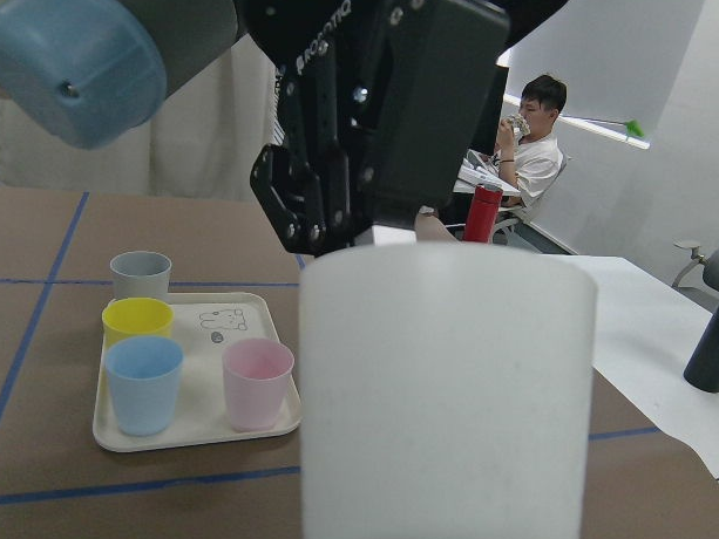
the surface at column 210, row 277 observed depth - 905 mm
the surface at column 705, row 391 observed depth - 1034 mm
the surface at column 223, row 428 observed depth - 603 mm
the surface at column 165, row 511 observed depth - 498 mm
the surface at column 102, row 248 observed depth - 930 mm
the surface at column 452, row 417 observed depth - 114 mm
